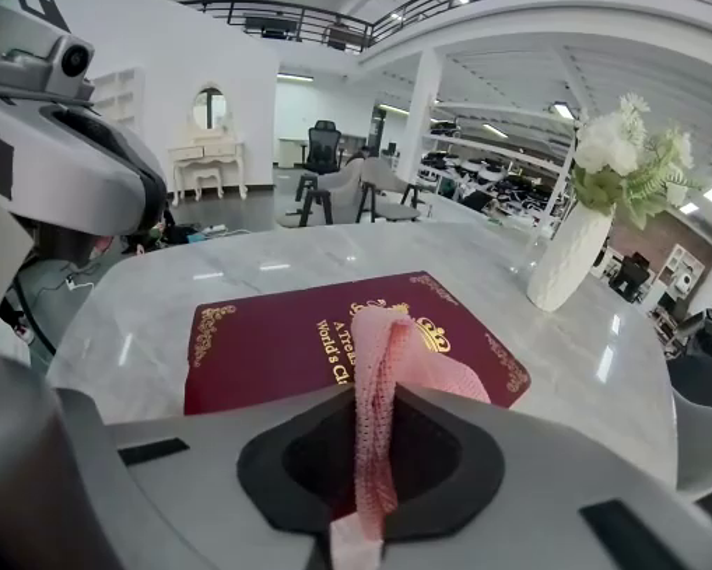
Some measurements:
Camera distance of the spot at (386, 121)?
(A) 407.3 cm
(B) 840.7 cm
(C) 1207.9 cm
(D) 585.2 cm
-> (A) 407.3 cm
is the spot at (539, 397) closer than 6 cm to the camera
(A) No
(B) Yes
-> (A) No
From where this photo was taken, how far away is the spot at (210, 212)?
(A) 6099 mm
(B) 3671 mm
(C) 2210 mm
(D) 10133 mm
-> (C) 2210 mm
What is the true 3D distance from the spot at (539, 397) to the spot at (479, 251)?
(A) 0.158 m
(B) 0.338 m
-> (B) 0.338 m
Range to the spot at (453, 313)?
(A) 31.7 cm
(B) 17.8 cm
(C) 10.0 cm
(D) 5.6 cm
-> (B) 17.8 cm
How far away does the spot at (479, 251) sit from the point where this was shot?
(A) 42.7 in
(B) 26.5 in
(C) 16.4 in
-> (C) 16.4 in
